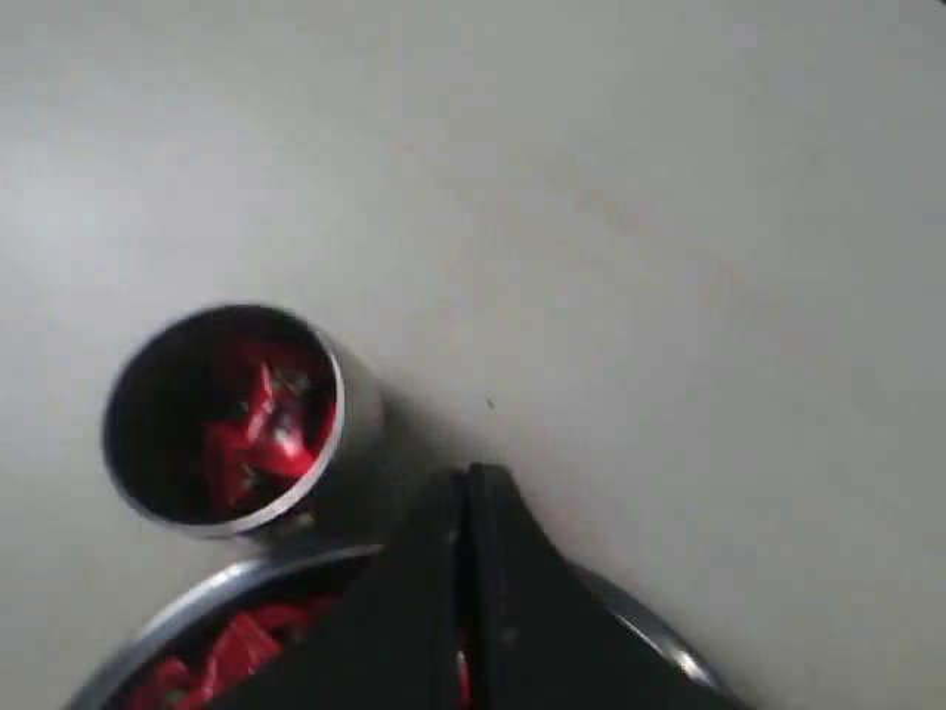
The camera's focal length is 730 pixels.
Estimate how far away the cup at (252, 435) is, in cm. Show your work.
Real span ~ 6.4 cm
Edges: (235, 538), (274, 309)
Apparent span = sqrt((274 - 235)**2 + (538 - 309)**2) = 232 px
Depth = focal length * real span / apparent span = 730 * 6.4 / 232 = 20.1 cm
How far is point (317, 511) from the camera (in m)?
0.220
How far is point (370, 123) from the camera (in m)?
0.312
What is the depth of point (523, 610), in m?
0.076
